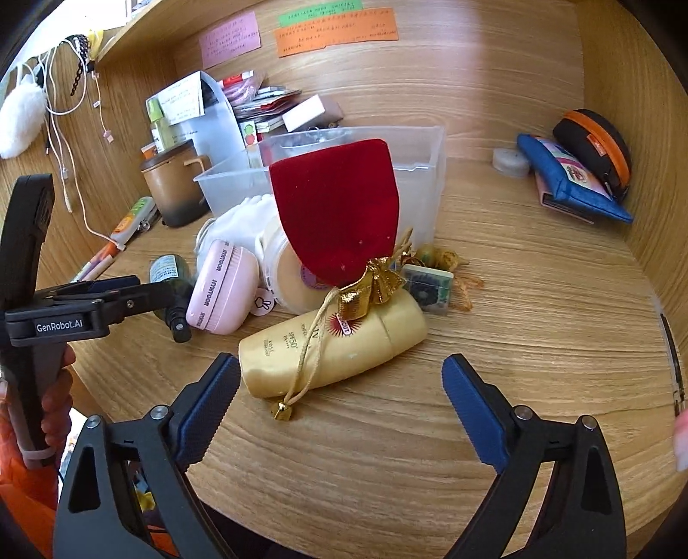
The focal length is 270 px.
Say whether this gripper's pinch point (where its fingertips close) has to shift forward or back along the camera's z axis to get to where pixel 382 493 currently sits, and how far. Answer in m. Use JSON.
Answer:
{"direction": "back", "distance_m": 0.036}

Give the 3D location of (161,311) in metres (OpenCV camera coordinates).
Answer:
(-0.137, 0.020, 0.169)

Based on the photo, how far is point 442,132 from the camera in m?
0.234

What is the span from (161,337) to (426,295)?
0.209 m

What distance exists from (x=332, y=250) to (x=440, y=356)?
8.8 centimetres

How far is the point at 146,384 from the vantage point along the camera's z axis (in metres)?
0.150

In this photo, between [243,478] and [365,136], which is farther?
[365,136]

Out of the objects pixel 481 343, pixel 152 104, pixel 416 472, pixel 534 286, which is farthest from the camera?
pixel 152 104

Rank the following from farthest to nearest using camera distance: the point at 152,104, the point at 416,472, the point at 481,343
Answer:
1. the point at 152,104
2. the point at 481,343
3. the point at 416,472

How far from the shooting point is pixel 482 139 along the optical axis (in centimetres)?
34.1

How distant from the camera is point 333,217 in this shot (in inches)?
4.57

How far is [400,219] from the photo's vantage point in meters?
0.200

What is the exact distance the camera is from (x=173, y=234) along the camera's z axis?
1.071 ft

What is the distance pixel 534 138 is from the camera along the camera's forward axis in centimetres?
26.3

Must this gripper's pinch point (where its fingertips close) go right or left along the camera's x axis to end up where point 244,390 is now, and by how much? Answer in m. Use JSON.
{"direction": "left", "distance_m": 0.058}

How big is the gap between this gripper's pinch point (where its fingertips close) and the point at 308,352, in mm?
17

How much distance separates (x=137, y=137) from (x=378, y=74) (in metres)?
0.458

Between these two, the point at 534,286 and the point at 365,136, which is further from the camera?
the point at 365,136

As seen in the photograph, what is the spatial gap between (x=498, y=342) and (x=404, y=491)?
103 mm

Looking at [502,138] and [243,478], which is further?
[502,138]

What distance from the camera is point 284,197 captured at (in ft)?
0.332

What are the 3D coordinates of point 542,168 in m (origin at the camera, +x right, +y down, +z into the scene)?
(0.245, -0.142, 0.228)

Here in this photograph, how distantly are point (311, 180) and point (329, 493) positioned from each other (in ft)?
0.465

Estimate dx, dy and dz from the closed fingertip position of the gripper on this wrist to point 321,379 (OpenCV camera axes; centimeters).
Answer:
(-1.0, 1.1, -0.1)

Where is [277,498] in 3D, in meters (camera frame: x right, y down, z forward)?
(-0.030, 0.103, 0.096)

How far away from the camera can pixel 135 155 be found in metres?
0.351

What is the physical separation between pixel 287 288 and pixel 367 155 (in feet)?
0.281
